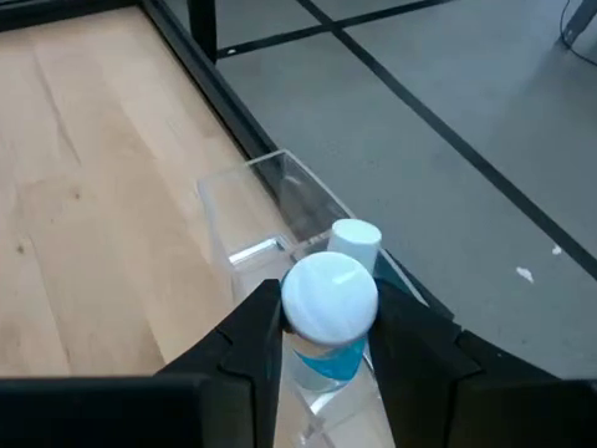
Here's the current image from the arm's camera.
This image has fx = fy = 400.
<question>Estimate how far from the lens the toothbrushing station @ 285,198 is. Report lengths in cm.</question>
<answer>28.7 centimetres</answer>
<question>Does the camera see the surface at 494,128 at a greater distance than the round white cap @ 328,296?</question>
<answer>Yes</answer>
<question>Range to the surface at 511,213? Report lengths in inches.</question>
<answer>56.8 inches</answer>
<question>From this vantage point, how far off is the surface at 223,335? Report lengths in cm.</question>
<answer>7.1 centimetres</answer>
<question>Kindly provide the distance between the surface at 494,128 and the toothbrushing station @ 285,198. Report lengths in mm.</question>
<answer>1671 millimetres</answer>
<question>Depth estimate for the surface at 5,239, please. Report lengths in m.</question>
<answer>0.256 metres</answer>
